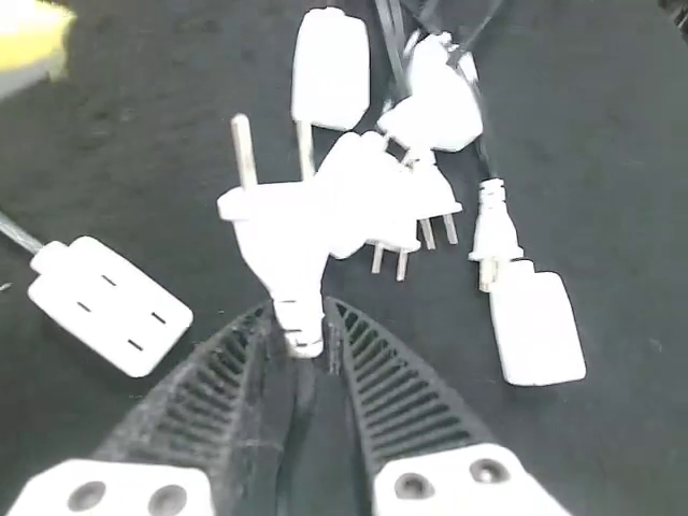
I want to know how far the point at 191,161 is from the camera.
A. 0.387 m B. 0.114 m C. 0.062 m D. 0.210 m

D. 0.210 m

Please report the distance between the lens and the point at 317,404.
A. 0.205 m B. 0.143 m C. 0.422 m D. 0.294 m

A. 0.205 m

At what distance from the camera does the point at 115,271 appear?
A. 0.350 m B. 0.092 m C. 0.179 m

C. 0.179 m

Taking depth into account, what's the distance between the point at 191,161 and the point at 372,449?
A. 0.162 m B. 0.100 m

A. 0.162 m

The point at 317,404 to the point at 427,454, how far?
A. 0.131 m B. 0.082 m

A. 0.131 m

